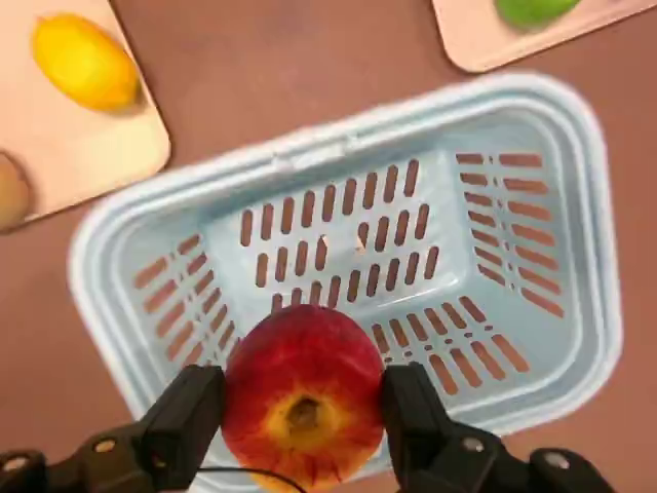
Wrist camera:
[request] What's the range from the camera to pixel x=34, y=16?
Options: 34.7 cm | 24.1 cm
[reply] 34.7 cm
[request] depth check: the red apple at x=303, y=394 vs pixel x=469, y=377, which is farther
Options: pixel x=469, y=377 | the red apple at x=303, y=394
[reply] pixel x=469, y=377
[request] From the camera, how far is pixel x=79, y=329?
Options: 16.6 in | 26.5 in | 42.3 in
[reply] 16.6 in
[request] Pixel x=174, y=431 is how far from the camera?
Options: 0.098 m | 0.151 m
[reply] 0.098 m
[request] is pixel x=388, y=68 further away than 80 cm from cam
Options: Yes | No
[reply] No
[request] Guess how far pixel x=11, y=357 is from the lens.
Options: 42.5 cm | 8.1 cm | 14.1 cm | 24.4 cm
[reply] 42.5 cm
